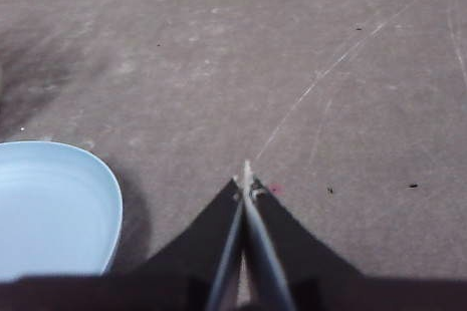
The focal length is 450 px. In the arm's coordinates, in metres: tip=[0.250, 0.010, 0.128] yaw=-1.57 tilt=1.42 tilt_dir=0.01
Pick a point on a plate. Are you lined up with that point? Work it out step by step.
Plate: pixel (10, 214)
Going straight down, the gripper lands: below the picture
Offset right in the picture ≈ -0.164 m
Offset up in the picture ≈ 0.121 m
Picture right, in the arm's axes = (cos(yaw), sin(yaw)) = (cos(-1.57), sin(-1.57)) = (0.001, -1.000)
Picture up, in the arm's axes = (-sin(yaw), cos(yaw)) = (1.000, 0.001)
Move = offset right × picture right + offset up × picture up = -0.164 × (0.001, -1.000) + 0.121 × (1.000, 0.001) = (0.121, 0.164) m
Target = tip + move = (0.250, 0.010) + (0.121, 0.164) = (0.371, 0.174) m
Distance to move = √(0.121² + 0.164²) = 0.204 m
Lined up (within 0.02 m)? 0.204 ≥ 0.02, so no
